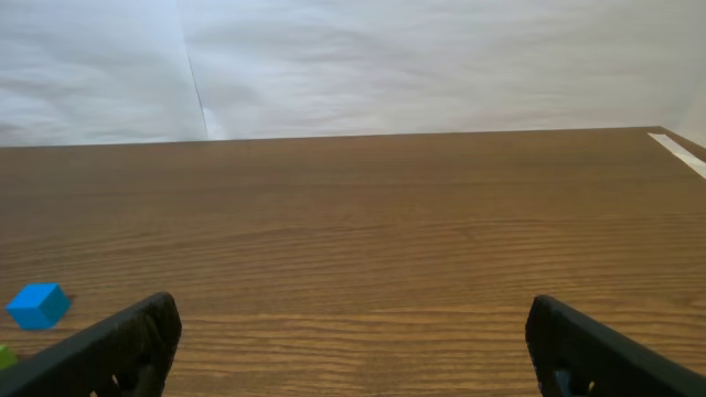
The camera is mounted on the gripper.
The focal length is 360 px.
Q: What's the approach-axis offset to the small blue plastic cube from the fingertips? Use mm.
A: ~142 mm
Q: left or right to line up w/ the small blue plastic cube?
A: Left
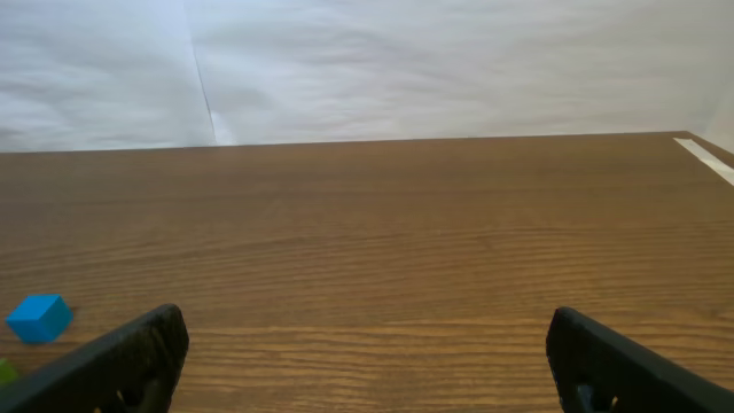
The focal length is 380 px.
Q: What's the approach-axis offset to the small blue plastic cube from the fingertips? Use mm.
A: ~142 mm
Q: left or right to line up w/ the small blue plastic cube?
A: Left
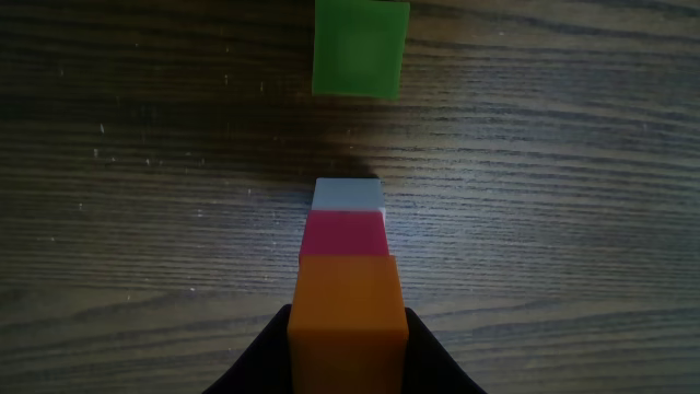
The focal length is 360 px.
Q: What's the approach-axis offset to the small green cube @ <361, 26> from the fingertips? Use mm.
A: ~37 mm
